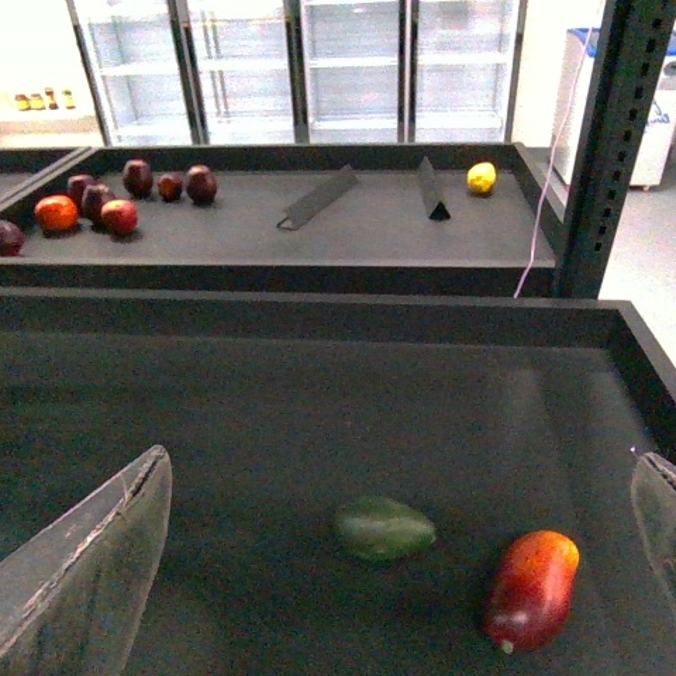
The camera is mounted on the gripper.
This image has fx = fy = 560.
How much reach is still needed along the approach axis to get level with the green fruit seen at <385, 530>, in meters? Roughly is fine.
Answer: 0.29 m
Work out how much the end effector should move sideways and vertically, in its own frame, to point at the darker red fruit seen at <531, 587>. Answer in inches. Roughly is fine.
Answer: right by 5 in, down by 13 in
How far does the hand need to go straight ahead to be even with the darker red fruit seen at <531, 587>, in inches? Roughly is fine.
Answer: 9 in
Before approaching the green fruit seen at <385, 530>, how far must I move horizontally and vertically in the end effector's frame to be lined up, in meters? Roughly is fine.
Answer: right by 0.02 m, down by 0.34 m
